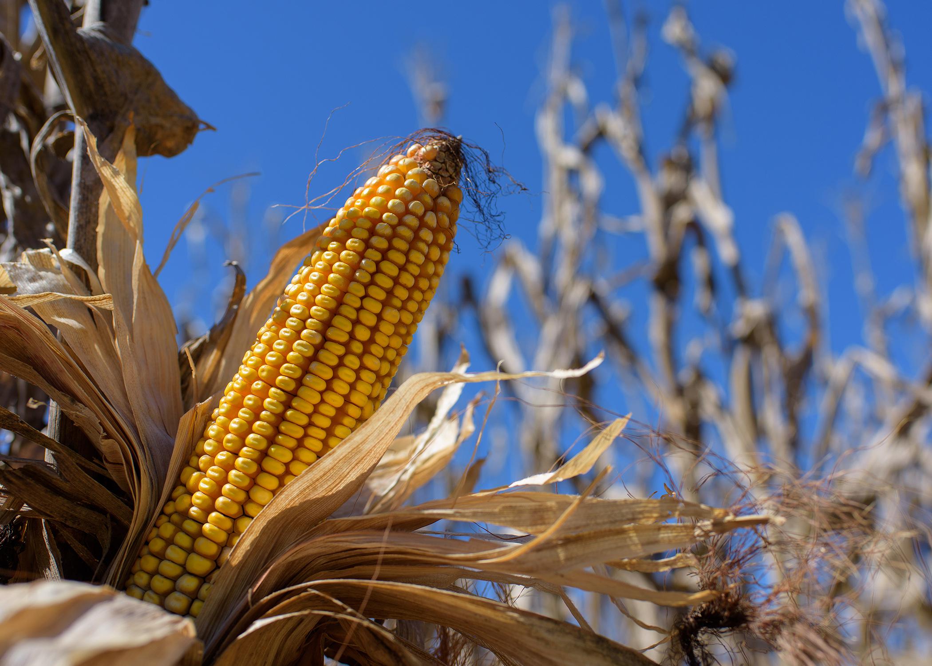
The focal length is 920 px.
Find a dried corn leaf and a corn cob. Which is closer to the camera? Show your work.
Dried corn leaf: pixel (329, 487), depth ~ 27.6 cm
Corn cob: pixel (310, 370), depth ~ 30.6 cm
Compare the depths: 27.6 < 30.6
Closer to the camera: dried corn leaf
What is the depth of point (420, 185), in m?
0.326
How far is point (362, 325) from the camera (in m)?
0.310
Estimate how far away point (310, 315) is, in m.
0.311
